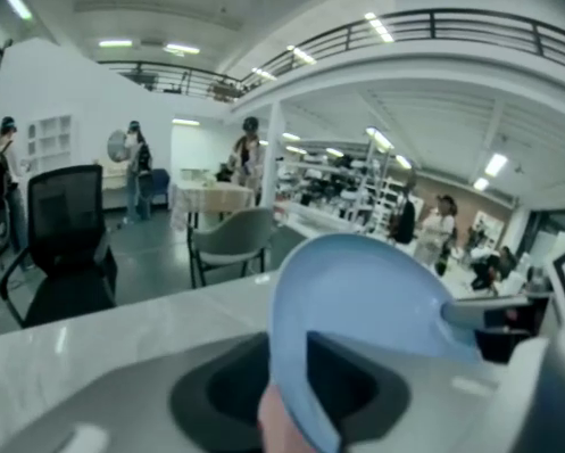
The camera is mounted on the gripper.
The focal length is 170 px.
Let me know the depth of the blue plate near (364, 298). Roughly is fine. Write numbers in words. Fourteen centimetres
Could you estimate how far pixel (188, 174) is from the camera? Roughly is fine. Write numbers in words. Five hundred seven centimetres
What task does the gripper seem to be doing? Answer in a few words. Holding or handling a plate
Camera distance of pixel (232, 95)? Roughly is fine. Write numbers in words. Four hundred forty-nine centimetres
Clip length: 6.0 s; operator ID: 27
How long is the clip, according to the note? The clip is 6.0 s long.
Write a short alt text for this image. Wrist camera view of a busy indoor workspace
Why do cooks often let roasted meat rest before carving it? Resting lets the juices settle back through the meat, so less runs out when it is cut.
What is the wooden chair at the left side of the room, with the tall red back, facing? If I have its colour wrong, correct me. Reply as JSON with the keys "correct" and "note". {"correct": false, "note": "The chair at the left with the tall back is black, not red, and it looks like an office chair with a mesh back rather than a wooden one."}
